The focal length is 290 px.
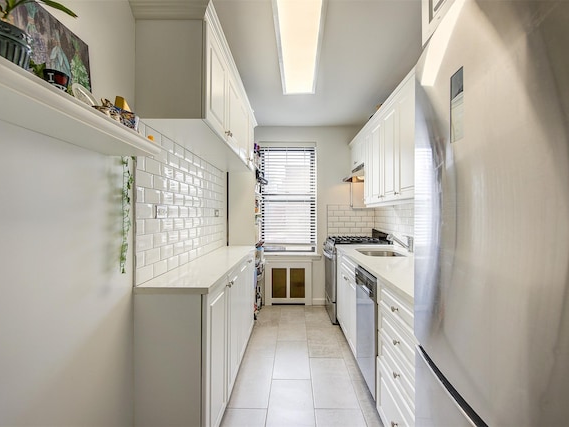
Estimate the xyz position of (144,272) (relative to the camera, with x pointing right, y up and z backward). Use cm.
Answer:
(-76, -32, -158)

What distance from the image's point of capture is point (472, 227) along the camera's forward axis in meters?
0.63

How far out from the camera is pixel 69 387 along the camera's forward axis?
1.05 metres

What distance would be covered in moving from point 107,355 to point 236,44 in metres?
2.24

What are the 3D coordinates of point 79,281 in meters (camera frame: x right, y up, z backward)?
(-0.77, -0.26, -1.10)

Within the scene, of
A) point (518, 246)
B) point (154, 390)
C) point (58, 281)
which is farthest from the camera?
point (154, 390)

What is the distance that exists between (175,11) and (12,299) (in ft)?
4.71

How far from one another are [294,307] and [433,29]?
3771 millimetres

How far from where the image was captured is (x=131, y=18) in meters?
1.48

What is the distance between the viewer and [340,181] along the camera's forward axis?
4339 millimetres

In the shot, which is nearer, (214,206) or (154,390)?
(154,390)

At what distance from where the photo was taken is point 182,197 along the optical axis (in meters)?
2.13

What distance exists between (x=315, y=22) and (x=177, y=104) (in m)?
1.17

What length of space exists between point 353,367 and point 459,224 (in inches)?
87.2

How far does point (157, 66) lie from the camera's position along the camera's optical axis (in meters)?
1.52

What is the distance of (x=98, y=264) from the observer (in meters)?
1.22

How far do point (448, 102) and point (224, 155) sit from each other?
190 cm

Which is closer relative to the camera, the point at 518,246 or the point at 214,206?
the point at 518,246

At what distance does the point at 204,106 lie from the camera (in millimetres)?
1500

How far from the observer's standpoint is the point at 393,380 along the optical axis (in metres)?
1.51

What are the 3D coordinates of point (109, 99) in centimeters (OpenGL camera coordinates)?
(-78, 51, -131)

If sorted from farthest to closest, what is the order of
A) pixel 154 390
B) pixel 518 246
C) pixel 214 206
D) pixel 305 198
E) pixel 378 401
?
pixel 305 198 > pixel 214 206 > pixel 378 401 > pixel 154 390 > pixel 518 246

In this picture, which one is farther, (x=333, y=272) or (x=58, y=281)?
(x=333, y=272)
